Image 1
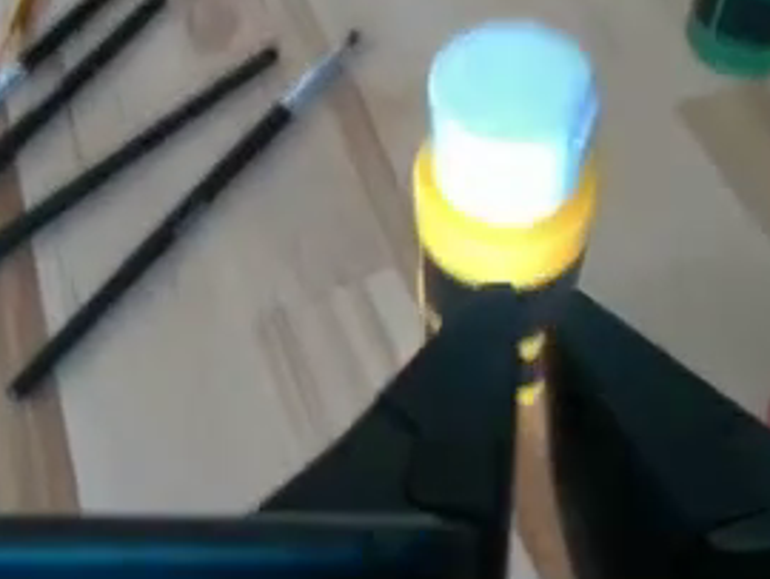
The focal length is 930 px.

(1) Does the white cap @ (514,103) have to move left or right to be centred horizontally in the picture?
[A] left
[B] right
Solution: [A]
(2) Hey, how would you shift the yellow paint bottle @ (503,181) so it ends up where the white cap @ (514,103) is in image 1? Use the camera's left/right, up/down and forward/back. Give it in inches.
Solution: 0.1 inches right, 0.5 inches up and 0.1 inches back
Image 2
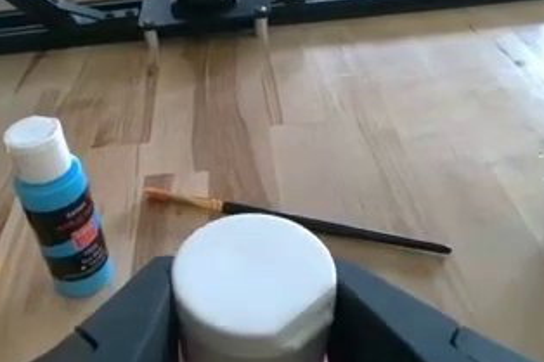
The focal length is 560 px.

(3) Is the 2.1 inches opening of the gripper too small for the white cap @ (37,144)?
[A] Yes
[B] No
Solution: [B]
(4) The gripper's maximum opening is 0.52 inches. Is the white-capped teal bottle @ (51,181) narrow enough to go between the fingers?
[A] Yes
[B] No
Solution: [B]
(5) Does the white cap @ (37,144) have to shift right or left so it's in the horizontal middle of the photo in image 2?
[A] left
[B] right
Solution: [B]
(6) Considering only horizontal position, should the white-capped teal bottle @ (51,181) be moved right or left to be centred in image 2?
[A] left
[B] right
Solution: [B]
